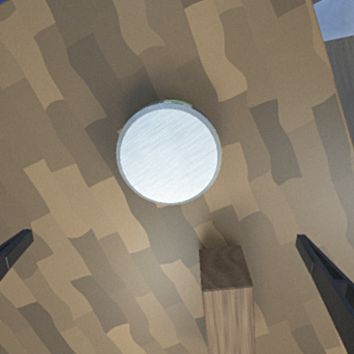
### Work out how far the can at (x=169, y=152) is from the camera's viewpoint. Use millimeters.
246 mm

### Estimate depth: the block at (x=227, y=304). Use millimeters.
257 mm

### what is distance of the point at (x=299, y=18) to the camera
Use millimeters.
242 mm

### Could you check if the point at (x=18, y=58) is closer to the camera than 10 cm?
no

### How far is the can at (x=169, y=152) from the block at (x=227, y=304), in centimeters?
13.4 cm

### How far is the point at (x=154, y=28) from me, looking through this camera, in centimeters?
24.9 cm

